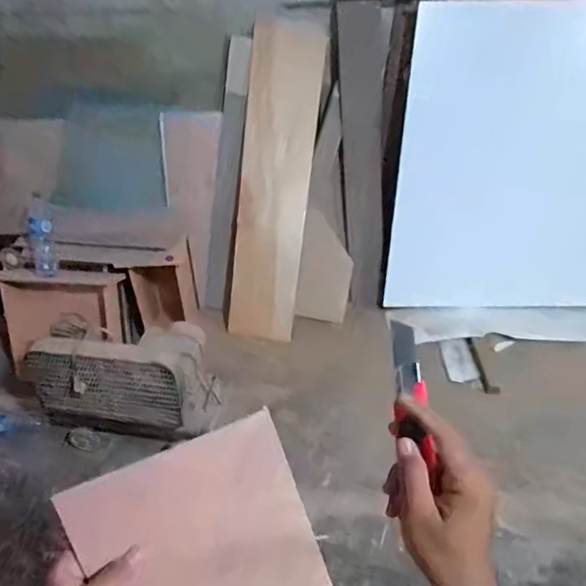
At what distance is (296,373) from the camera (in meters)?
2.334

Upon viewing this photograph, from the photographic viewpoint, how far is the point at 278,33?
94.28 inches

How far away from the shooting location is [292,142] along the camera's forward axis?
244.1 centimetres

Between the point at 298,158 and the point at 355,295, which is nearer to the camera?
the point at 298,158

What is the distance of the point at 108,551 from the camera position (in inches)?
14.16

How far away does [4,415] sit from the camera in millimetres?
2026

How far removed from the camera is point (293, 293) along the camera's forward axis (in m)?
2.396

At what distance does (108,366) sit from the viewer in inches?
60.30

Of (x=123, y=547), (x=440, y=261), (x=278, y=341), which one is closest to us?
(x=123, y=547)

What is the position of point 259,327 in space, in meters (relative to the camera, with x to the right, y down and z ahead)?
(-0.174, 0.191, 2.424)

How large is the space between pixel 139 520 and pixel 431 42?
7.921 ft

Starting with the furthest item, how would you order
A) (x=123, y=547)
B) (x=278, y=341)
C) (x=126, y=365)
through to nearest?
(x=278, y=341) > (x=126, y=365) > (x=123, y=547)

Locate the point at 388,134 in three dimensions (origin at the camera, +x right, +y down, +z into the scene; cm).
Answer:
(44.5, -71.8, 253.4)

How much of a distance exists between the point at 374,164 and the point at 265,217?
1.999 feet

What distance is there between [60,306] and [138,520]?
1997mm

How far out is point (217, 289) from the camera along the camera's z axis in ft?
8.525

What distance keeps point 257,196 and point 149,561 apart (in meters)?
2.242

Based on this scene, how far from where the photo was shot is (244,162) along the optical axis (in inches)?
98.77

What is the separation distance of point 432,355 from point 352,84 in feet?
4.388

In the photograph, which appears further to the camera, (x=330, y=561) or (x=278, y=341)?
(x=278, y=341)

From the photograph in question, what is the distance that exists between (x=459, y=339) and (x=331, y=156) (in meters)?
1.145

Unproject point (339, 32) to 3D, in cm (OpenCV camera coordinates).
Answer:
(18.9, -108.9, 238.4)

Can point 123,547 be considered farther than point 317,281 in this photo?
No
